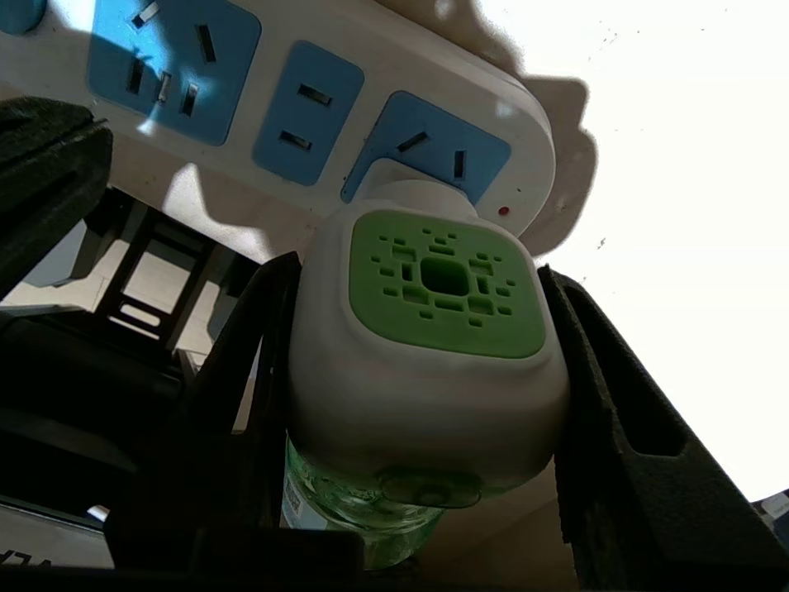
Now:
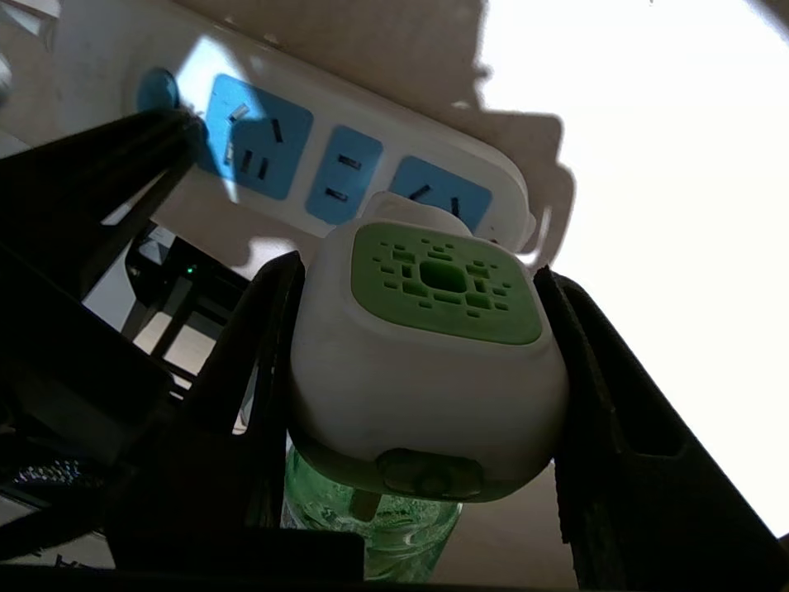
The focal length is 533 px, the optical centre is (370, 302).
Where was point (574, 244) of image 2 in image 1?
[608, 208]
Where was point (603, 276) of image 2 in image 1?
[639, 248]
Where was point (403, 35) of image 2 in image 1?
out of view
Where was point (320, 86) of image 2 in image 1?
out of view
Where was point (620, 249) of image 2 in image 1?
[665, 215]
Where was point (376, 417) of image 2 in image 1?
moved
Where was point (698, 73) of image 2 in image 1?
out of view
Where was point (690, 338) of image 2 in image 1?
[730, 319]
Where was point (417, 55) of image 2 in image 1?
out of view
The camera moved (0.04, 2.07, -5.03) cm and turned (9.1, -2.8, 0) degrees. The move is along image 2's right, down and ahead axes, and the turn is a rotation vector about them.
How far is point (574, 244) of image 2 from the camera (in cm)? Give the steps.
In image 1: (608, 208)
Lens distortion: small
Corrected for the turn = (608, 208) rotated by (-9.1, 2.8, 0) degrees = (636, 292)
Shift in x = 636 - 574 = 62 px
Pixels from centre = 636 - 370 = 266 px
Depth = (focal length * move right - pixels from centre * move ahead) / shift = (533 * 0.04 - 266 * (-5.03)) / 62 = (21.32 - (-1337.98)) / 62 = 1359.3 / 62 = 21.9 cm
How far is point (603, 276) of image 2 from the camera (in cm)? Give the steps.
In image 1: (639, 248)
Lens distortion: small
Corrected for the turn = (639, 248) rotated by (-9.1, 2.8, 0) degrees = (672, 333)
Shift in x = 672 - 603 = 69 px
Pixels from centre = 672 - 370 = 302 px
Depth = (focal length * move right - pixels from centre * move ahead) / shift = (533 * 0.04 - 302 * (-5.03)) / 69 = (21.32 - (-1519.06)) / 69 = 1540.38 / 69 = 22.3 cm
